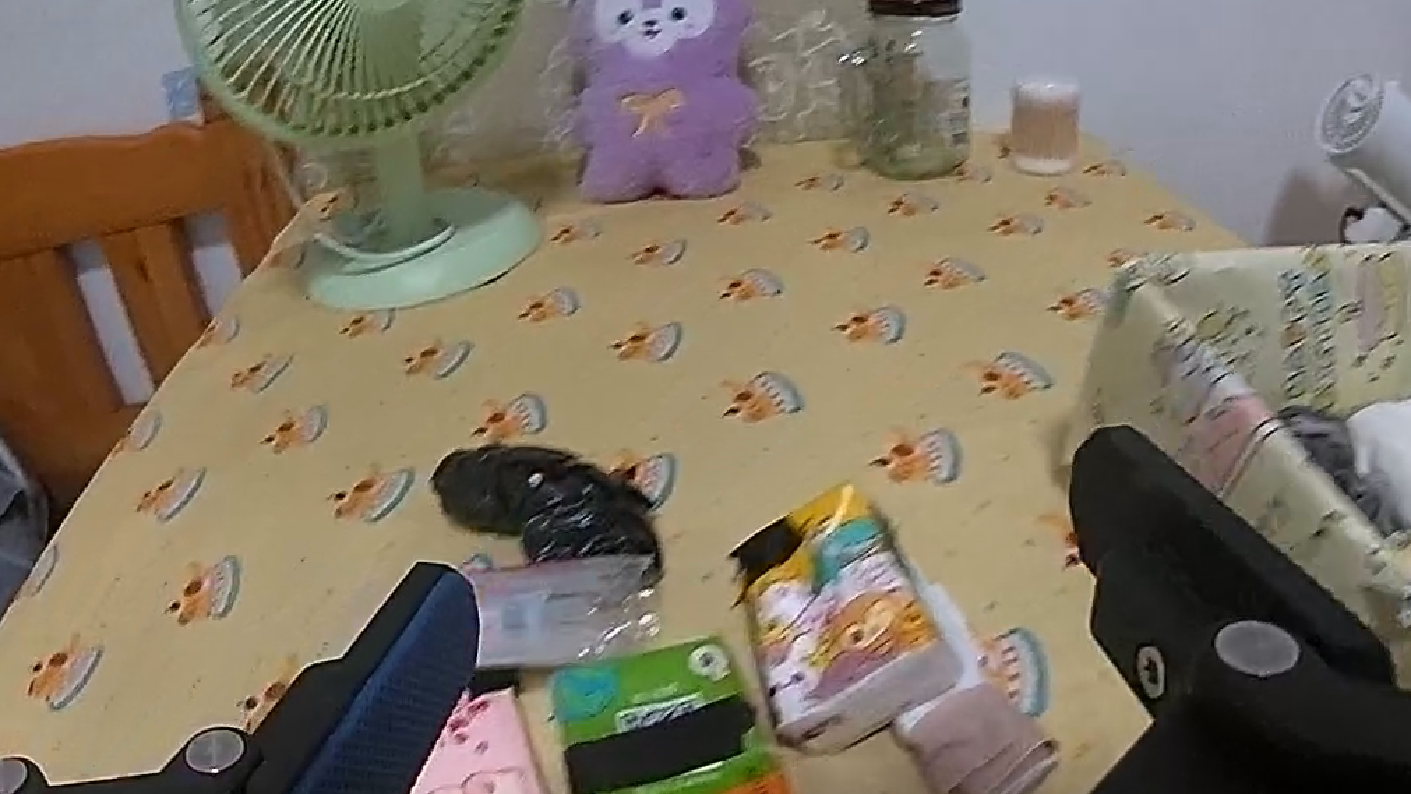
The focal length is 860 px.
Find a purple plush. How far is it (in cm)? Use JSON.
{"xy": [658, 84], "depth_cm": 59.3}
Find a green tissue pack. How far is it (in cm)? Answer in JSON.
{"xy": [673, 752], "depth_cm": 20.1}
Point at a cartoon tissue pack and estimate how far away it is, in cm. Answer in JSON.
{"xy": [847, 620], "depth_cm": 22.7}
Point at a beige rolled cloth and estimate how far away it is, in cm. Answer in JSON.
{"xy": [972, 737], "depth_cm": 21.0}
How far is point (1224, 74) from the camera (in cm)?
77.3
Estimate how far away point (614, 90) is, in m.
0.596
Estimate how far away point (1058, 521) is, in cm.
31.1
